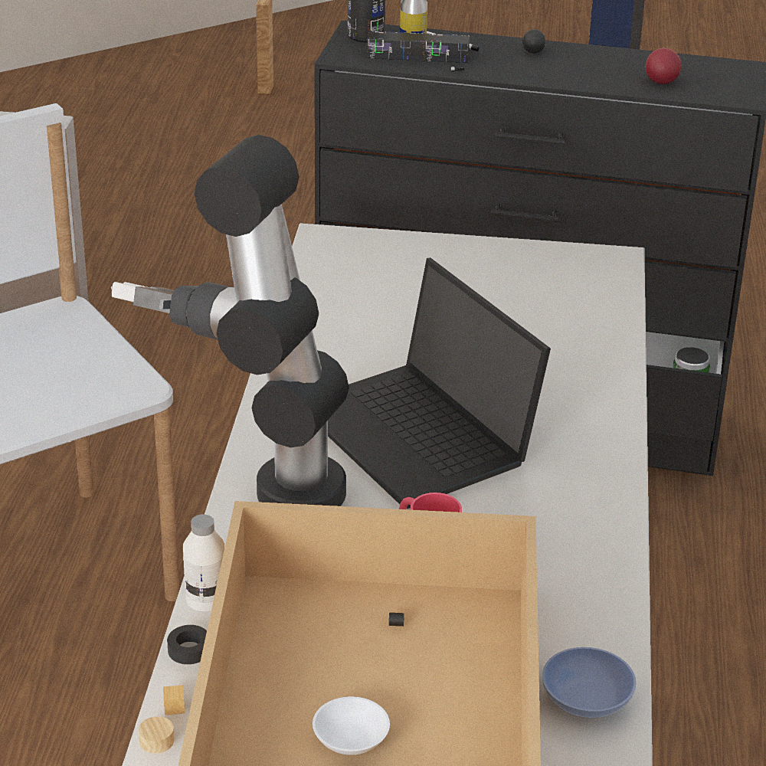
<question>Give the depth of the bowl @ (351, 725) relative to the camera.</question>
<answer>About 219 centimeters from the camera.</answer>
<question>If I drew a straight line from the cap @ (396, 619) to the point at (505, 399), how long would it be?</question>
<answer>It's about 46 centimeters.</answer>
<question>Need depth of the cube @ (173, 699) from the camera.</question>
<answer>Close to 220 centimeters.</answer>
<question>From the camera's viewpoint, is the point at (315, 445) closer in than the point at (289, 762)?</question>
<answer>no</answer>
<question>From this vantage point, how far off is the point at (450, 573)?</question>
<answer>241 centimeters.</answer>
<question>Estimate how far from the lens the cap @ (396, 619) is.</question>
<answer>Depth: 234 centimeters.</answer>
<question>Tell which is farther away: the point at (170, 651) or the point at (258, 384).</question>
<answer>The point at (258, 384) is further away.</answer>
